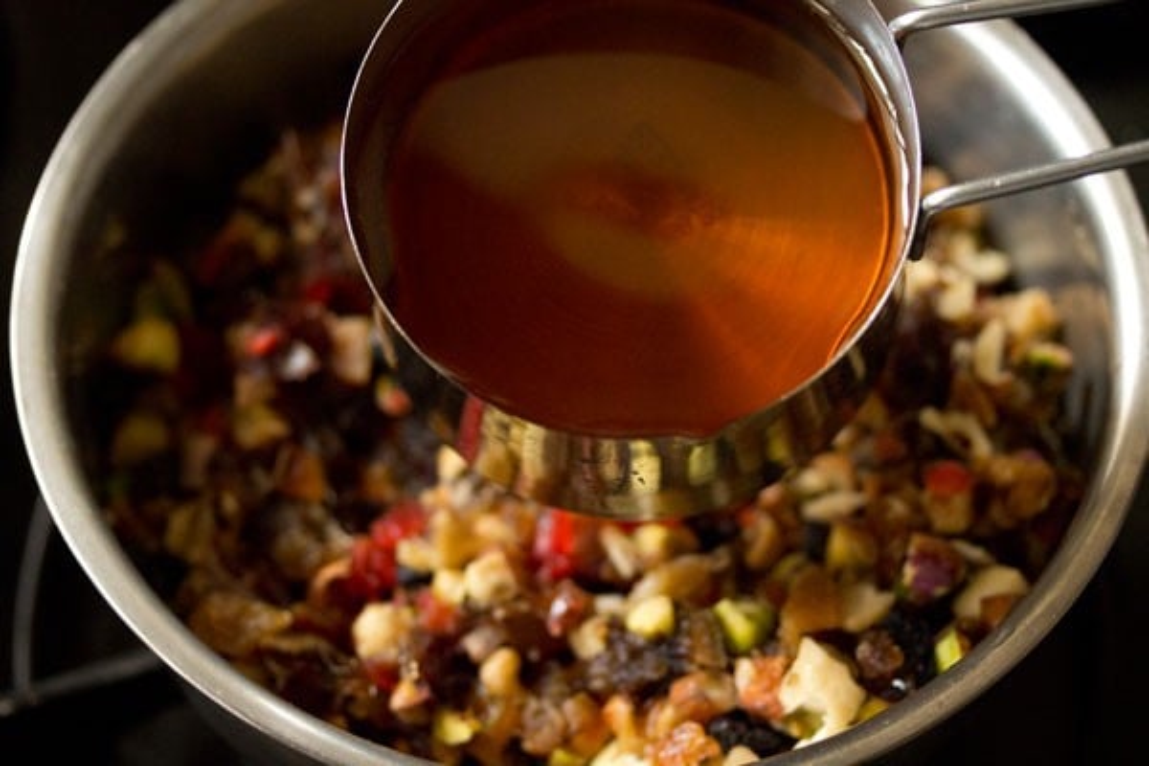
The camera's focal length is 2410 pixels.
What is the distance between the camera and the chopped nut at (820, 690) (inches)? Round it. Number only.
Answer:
15
